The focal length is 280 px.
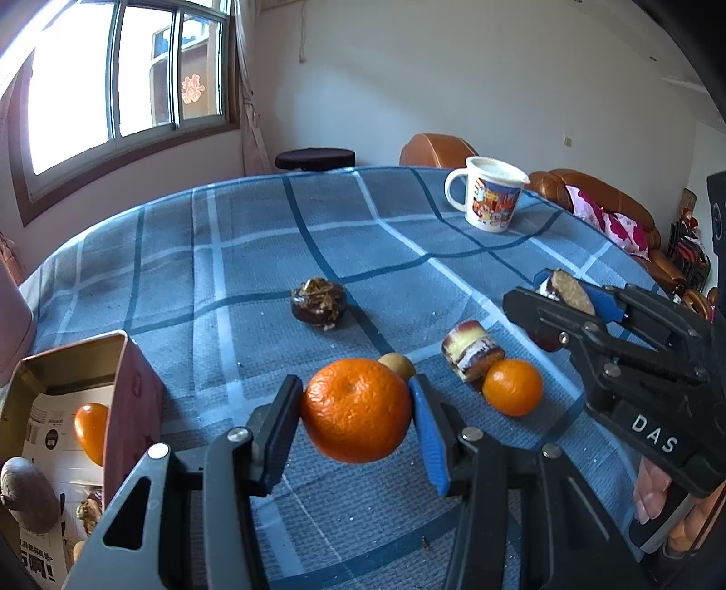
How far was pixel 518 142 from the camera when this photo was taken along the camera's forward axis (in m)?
1.843

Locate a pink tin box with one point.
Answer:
(64, 409)

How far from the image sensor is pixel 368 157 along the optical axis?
215.7cm

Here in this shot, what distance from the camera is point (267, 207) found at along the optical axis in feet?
1.045

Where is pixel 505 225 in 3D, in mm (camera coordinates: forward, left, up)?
(368, -233, 131)

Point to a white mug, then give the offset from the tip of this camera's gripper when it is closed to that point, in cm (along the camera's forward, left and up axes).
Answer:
[491,200], offset (20.6, -19.4, 19.1)

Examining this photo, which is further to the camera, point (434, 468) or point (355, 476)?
point (355, 476)

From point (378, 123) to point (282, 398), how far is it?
2.463m

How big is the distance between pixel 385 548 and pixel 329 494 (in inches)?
1.57

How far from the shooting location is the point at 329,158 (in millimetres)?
1728

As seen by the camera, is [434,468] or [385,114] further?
[385,114]

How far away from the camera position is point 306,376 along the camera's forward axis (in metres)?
0.170

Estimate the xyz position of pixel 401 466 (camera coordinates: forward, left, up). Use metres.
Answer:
(0.128, -0.025, -0.082)

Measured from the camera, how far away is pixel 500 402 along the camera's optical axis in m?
0.142

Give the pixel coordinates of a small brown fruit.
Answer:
(397, 364)

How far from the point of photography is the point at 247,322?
202 millimetres

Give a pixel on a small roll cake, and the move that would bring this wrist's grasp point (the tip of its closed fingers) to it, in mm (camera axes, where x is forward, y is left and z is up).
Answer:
[471, 350], offset (27, -71, 11)

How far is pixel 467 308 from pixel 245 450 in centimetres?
20.7

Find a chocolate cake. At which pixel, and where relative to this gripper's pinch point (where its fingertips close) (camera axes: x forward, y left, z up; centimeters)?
[319,303], offset (6.4, 2.5, 4.0)

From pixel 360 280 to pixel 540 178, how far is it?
8.344 ft

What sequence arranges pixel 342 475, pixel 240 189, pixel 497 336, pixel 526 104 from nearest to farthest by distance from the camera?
1. pixel 342 475
2. pixel 497 336
3. pixel 240 189
4. pixel 526 104

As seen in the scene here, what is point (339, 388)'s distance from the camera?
10.5 cm
